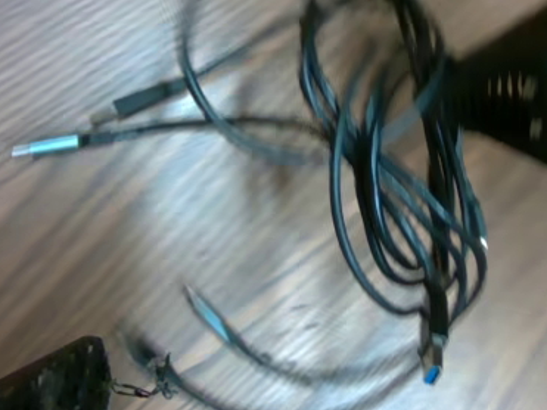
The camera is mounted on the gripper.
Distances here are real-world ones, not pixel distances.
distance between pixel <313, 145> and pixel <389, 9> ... 101 millimeters
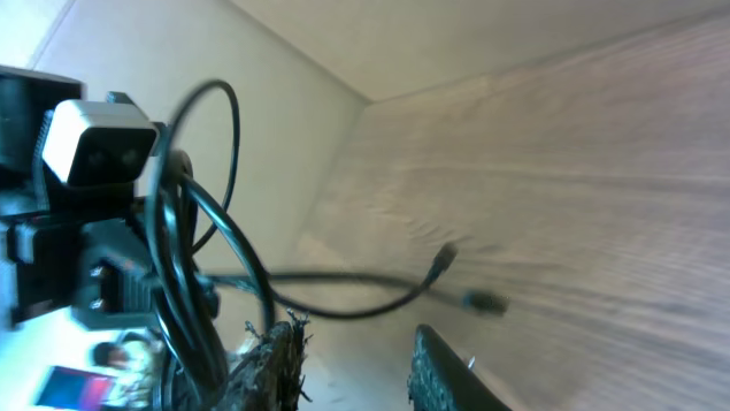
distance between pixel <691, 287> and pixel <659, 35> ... 253 millimeters
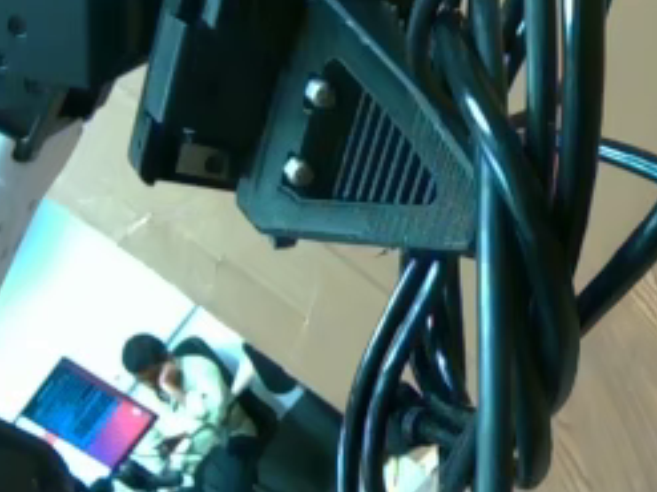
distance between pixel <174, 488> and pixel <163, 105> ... 3169 millimeters
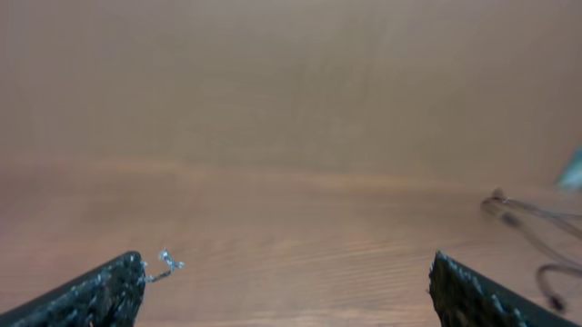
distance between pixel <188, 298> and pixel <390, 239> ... 310 millimeters
